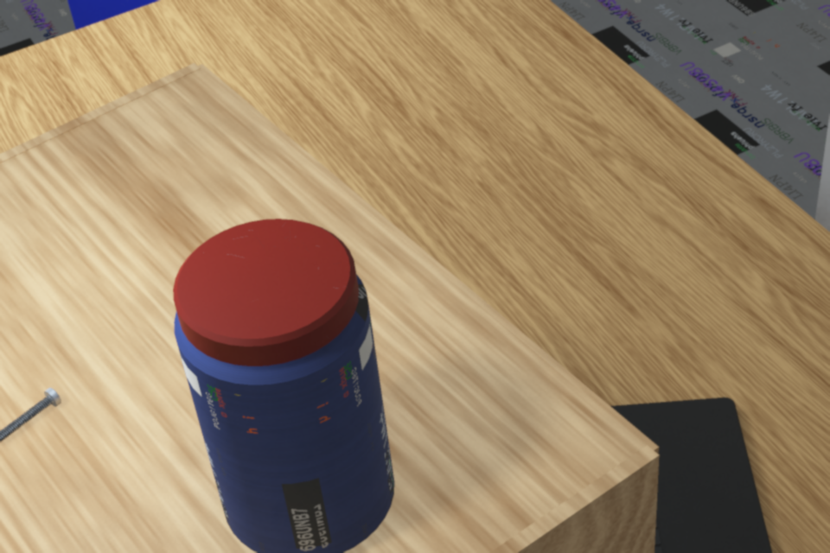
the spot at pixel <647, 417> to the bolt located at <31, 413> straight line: 845 millimeters
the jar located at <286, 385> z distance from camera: 563 millimeters
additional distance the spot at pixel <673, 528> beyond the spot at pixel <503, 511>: 693 millimeters
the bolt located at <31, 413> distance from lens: 717 millimeters
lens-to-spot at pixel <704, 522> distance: 1353 millimeters
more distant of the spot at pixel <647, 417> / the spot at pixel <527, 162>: the spot at pixel <527, 162>
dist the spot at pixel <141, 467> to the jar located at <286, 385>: 161 millimeters
